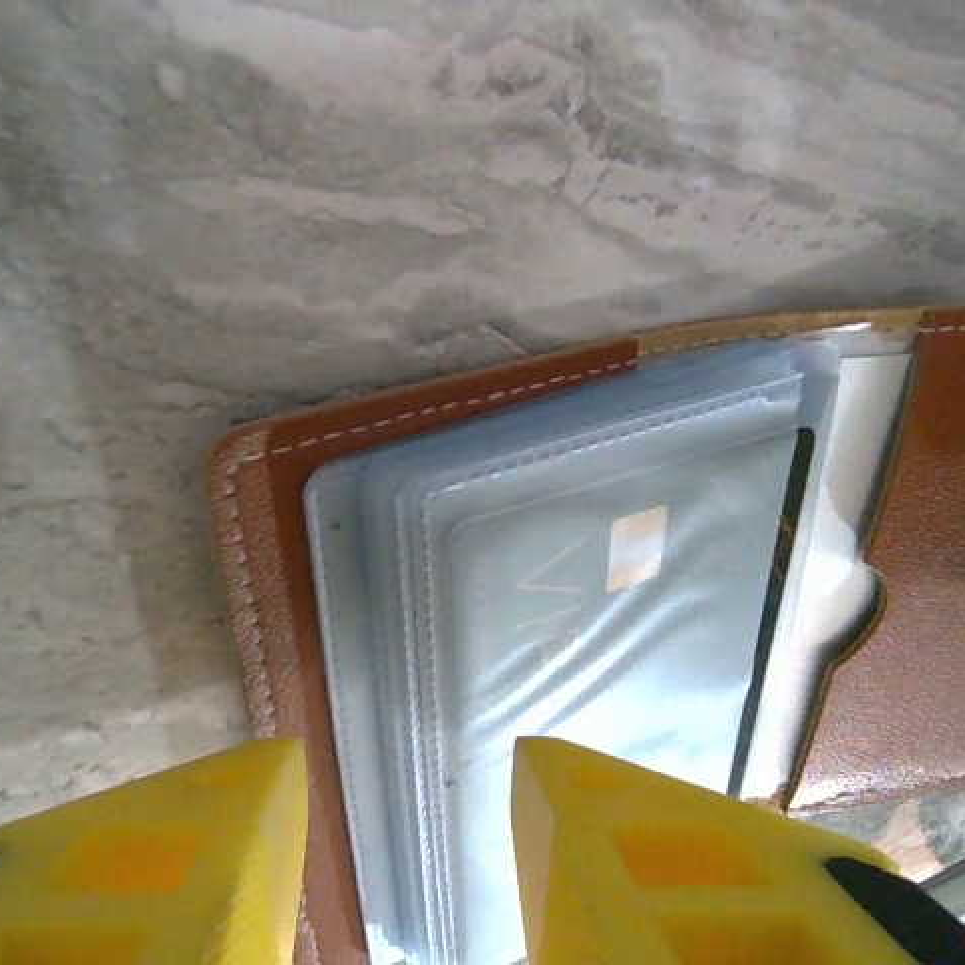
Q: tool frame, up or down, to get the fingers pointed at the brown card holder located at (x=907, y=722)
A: down
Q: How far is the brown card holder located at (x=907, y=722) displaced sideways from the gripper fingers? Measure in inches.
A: right 3.8 inches
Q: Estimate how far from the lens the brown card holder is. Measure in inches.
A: 5.9 inches
